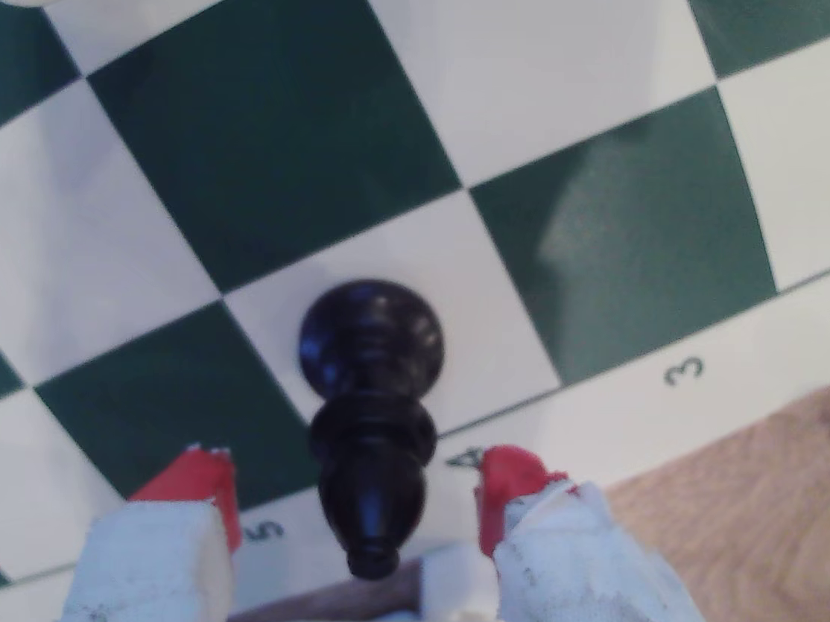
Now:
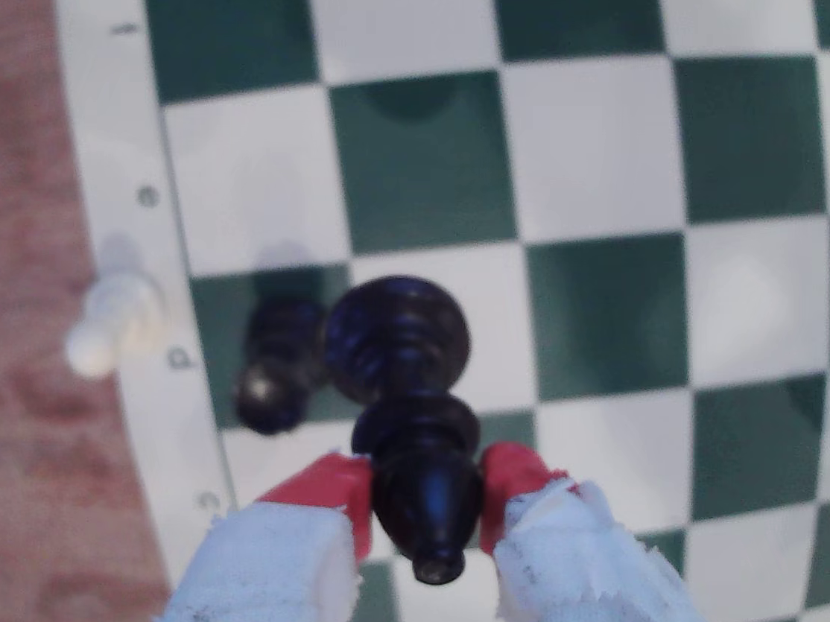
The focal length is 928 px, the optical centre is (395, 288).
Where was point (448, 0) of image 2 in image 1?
out of view
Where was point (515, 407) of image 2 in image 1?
out of view
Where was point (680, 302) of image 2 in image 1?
out of view
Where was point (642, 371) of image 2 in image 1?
out of view
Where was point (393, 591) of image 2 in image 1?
out of view
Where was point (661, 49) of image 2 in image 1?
out of view
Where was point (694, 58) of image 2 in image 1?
out of view
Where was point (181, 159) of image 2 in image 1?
out of view
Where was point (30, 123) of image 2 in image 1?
out of view
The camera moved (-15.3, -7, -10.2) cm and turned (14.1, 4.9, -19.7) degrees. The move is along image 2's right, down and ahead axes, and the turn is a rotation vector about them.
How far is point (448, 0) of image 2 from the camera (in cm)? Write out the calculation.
Match in image 1: out of view, so can't triangulate
Depth ≈ 18.7 cm
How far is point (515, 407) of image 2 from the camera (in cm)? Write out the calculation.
Match in image 1: out of view, so can't triangulate
Depth ≈ 20.9 cm
